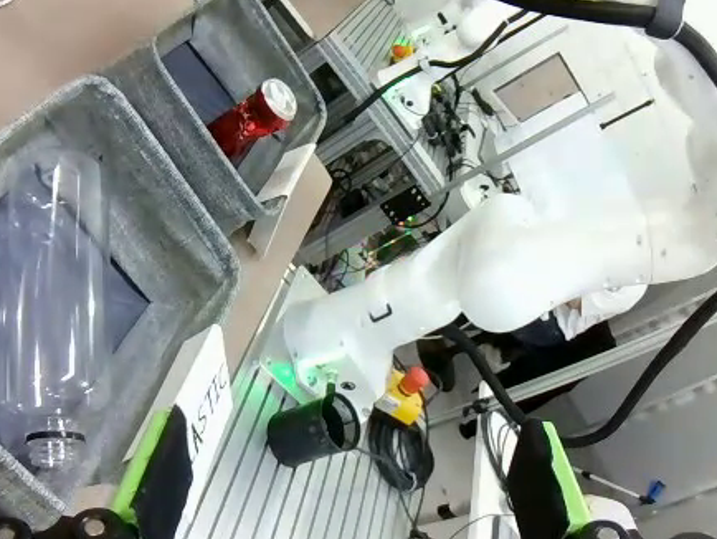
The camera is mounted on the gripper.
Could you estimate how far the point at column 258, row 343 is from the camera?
83.9cm
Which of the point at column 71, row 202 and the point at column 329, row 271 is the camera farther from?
The point at column 329, row 271
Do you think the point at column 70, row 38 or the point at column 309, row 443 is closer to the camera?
The point at column 70, row 38
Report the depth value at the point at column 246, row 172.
72.4cm
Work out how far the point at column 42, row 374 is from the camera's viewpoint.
40.1cm
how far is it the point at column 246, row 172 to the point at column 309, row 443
36.5cm
